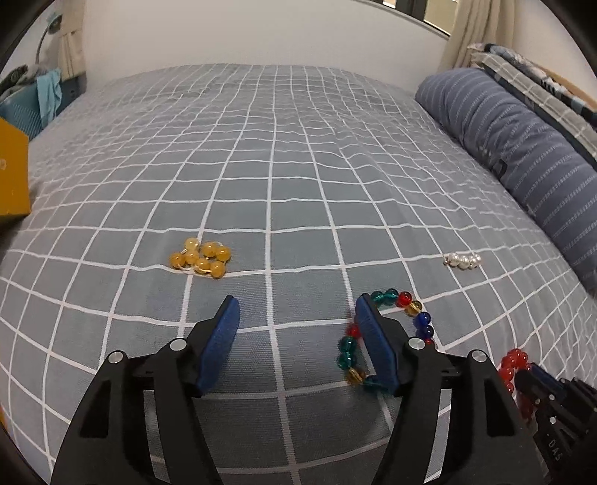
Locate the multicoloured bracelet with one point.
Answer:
(424,319)

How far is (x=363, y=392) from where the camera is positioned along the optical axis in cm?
9.2

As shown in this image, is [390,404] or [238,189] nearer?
[390,404]

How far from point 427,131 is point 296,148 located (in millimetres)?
496

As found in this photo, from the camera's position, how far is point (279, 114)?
0.393 metres

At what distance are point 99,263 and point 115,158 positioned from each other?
0.210 m

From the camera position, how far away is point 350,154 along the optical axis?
300mm

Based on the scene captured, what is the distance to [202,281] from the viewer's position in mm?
128

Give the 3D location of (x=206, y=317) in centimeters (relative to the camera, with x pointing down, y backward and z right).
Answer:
(3.9, -11.2, -4.8)

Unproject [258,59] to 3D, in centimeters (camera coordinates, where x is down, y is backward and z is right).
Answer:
(-72.6, -67.2, -14.7)

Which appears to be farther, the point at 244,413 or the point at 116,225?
the point at 116,225

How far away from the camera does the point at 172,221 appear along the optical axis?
0.161 meters

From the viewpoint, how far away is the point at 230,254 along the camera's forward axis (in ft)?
0.473

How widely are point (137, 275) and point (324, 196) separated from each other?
0.168 metres

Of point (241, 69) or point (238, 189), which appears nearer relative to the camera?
point (238, 189)

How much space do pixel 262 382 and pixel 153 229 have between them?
0.440 feet

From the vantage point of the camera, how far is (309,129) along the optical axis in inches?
13.84

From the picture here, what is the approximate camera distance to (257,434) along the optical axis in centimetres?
7.2
